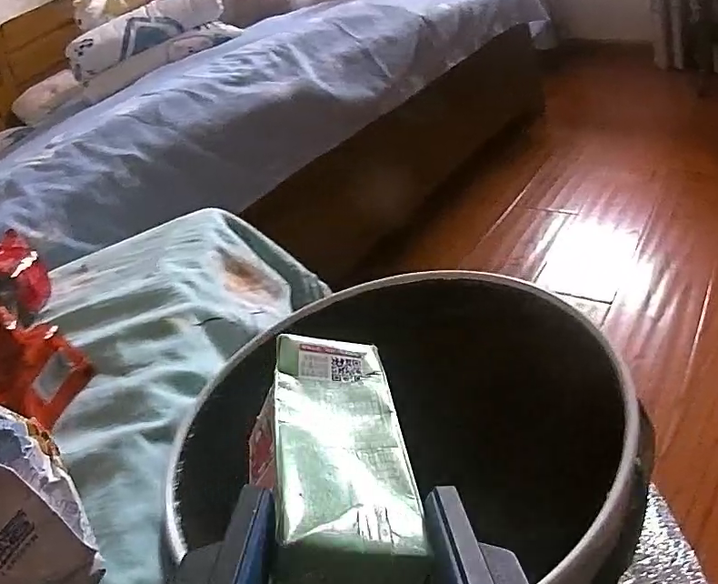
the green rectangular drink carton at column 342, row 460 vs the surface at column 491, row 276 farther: The surface at column 491, row 276
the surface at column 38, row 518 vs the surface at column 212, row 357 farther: The surface at column 212, row 357
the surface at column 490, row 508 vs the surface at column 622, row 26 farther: The surface at column 622, row 26
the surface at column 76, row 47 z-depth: 63.8 in
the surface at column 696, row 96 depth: 64.9 in
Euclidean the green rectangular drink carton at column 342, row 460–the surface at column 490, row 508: 7.7 in
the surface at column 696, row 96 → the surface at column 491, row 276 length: 75.1 in
